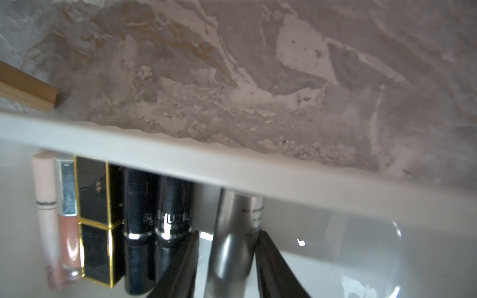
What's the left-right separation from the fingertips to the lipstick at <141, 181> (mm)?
51 millimeters left.

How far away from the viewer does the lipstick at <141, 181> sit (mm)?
It's 87 millimeters away.

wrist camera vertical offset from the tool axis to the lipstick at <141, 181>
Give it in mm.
Around 34 millimeters up, I think.

